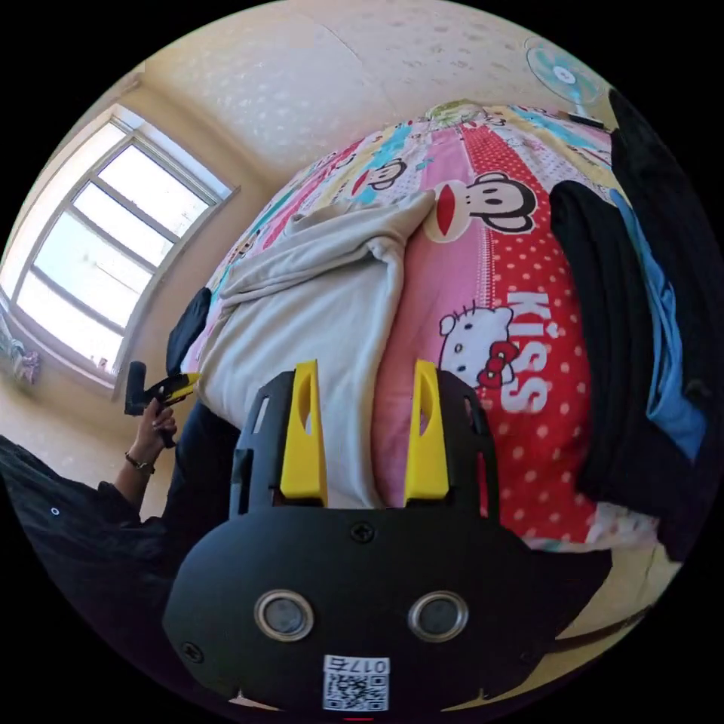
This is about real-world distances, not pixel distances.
Going straight from point (385, 404) to point (388, 369) covers 3.5 centimetres.
The image puts point (470, 277) at a depth of 19.5 centimetres.
Of the pair point (388, 369) and point (344, 490), the one farther out is point (388, 369).
